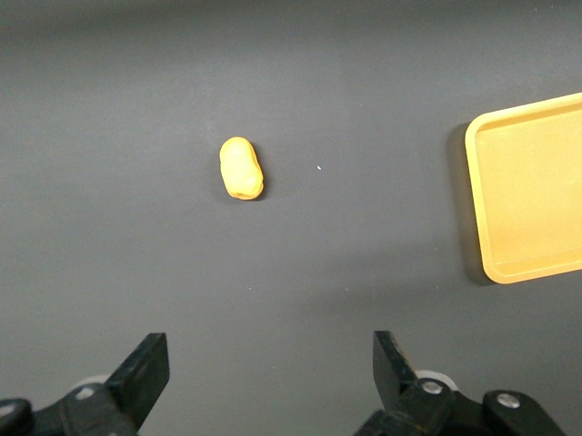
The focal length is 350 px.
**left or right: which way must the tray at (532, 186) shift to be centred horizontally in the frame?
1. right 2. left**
2. left

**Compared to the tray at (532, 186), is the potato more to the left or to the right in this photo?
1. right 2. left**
2. left

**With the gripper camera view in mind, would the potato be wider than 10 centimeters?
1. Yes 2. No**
2. No

